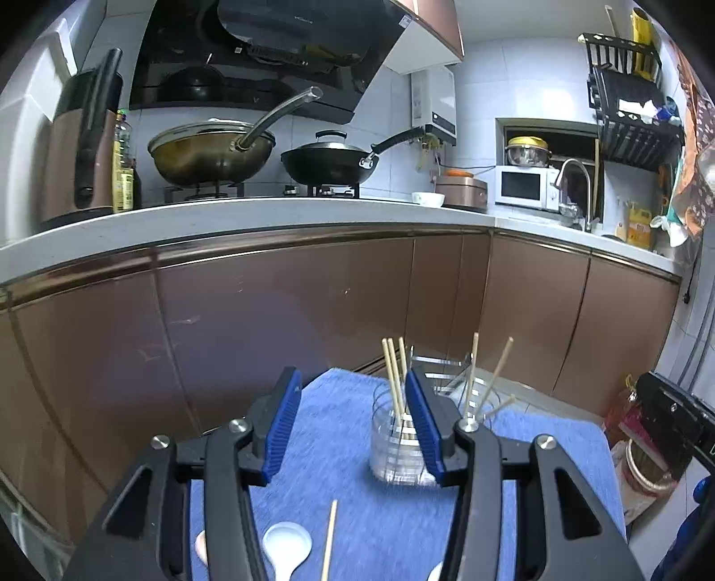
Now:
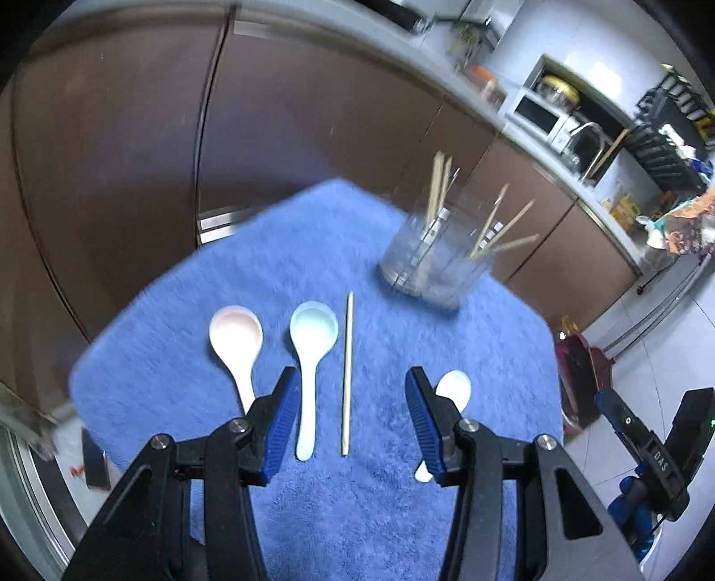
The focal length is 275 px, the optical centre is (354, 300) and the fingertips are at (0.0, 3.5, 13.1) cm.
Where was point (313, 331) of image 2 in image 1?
[286, 545]
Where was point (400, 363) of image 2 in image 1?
[387, 562]
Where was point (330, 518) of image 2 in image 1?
out of view
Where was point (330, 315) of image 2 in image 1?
[301, 531]
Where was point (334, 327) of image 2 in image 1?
[307, 542]
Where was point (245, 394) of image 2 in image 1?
out of view
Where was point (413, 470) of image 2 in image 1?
out of view
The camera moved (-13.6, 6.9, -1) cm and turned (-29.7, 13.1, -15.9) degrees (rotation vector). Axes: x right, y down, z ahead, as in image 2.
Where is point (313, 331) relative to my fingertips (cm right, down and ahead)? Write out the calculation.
In image 1: (286, 545)
Lens distortion: too large to triangulate
Depth by eye ≈ 27.3 cm
Right of the camera = (x − centre x) × depth / focal length = (313 − 354) × 27.3 / 275 = -4.1 cm
Down from the camera = (y − centre y) × depth / focal length = (331 − 300) × 27.3 / 275 = 3.1 cm
From the fingertips = (right, down, depth) − fingertips = (-4.1, 3.1, 27.3) − (0.0, 3.5, 13.1) = (-4.1, -0.4, 14.2) cm
Between the fingers? no
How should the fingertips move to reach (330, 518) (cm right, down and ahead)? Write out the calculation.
In image 1: out of view, so can't triangulate
Depth by eye ≈ 17.6 cm
Right of the camera ≈ -2.0 cm
Down from the camera ≈ 18.3 cm
From the fingertips = (right, down, depth) − fingertips = (-2.0, 18.3, 17.6) − (0.0, 3.5, 13.1) = (-2.0, 14.8, 4.5) cm
Between the fingers? no
